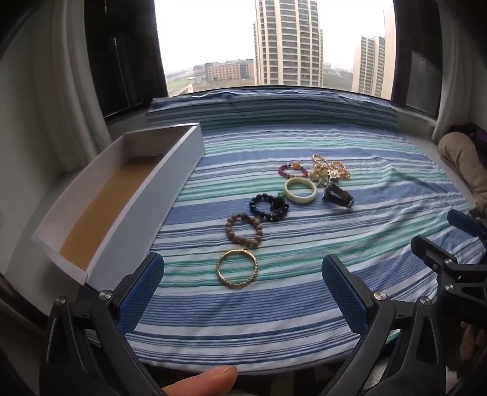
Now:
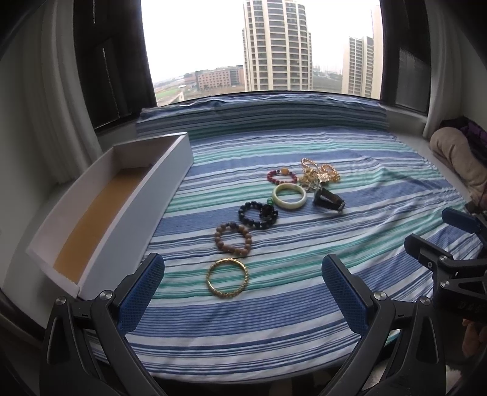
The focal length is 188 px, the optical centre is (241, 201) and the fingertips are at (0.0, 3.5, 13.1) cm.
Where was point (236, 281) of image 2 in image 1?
[246, 272]
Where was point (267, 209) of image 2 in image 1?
[278, 202]
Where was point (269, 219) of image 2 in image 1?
[279, 212]
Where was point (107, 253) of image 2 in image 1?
[118, 240]
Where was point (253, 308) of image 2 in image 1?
[261, 299]
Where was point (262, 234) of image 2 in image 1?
[272, 226]
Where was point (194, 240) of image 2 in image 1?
[204, 230]
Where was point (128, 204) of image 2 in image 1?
[138, 193]
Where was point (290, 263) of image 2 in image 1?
[300, 256]
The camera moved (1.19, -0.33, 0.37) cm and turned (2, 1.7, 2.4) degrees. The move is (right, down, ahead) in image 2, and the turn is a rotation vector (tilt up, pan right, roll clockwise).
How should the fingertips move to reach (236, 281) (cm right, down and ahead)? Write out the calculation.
Same point in image 1: (246, 272)
Lens distortion: small
With the camera's turn undone = (246, 272) rotated by (-2, -1.7, -2.4) degrees = (244, 279)
Shift in x = 244 - 236 = 8 px, too small to triangulate
Estimated depth ≈ 27.9 cm
Right of the camera ≈ -0.9 cm
Down from the camera ≈ 12.7 cm
Offset = (right, down, depth) - fingertips = (-0.9, 12.7, 27.9) - (0.0, 3.5, 13.1) = (-0.9, 9.2, 14.8) cm
Between the fingers? no
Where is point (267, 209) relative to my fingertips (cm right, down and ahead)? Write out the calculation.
Same point in image 1: (278, 202)
Lens distortion: small
With the camera's turn undone = (278, 202) rotated by (-2, -1.7, -2.4) degrees = (272, 207)
Shift in x = 272 - 267 = 5 px, too small to triangulate
Estimated depth ≈ 37.6 cm
Right of the camera = (x - centre x) × depth / focal length = (267 - 241) × 37.6 / 188 = 5.2 cm
Down from the camera = (y - centre y) × depth / focal length = (209 - 201) × 37.6 / 188 = 1.6 cm
Offset = (right, down, depth) - fingertips = (5.2, 1.6, 37.6) - (0.0, 3.5, 13.1) = (5.2, -1.9, 24.5) cm
Between the fingers? no
